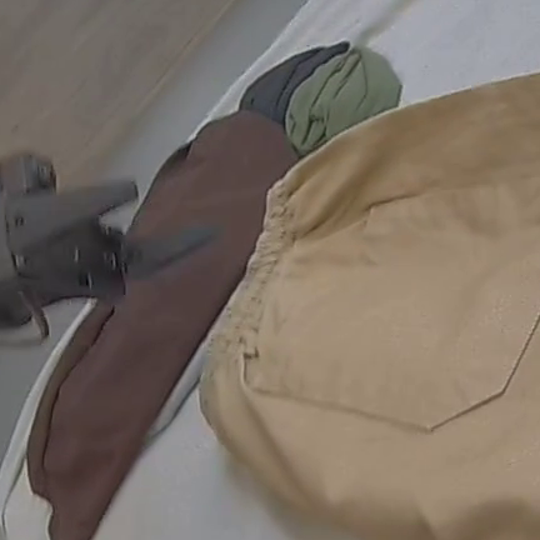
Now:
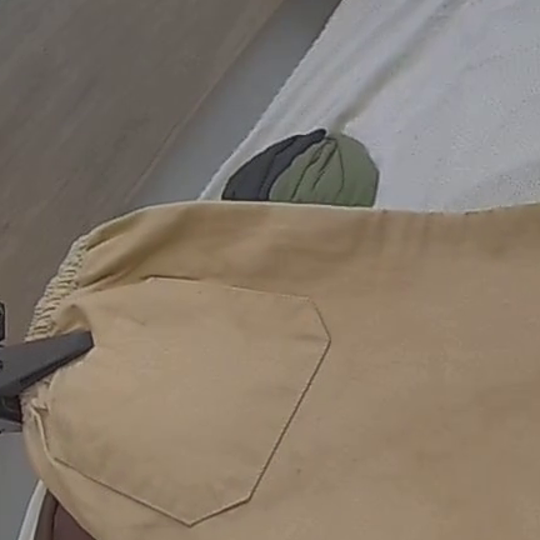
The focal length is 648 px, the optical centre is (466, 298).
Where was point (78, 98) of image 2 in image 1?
[97, 2]
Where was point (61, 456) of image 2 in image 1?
moved
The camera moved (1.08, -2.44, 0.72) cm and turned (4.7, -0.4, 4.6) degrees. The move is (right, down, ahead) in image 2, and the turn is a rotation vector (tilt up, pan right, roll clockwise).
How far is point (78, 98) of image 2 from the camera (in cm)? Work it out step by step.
Match in image 1: (97, 2)
Lens distortion: too large to triangulate
Estimated depth ~ 91.4 cm
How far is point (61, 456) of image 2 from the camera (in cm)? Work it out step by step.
Match in image 1: it moved, so can't triangulate
Estimated depth ~ 29.4 cm
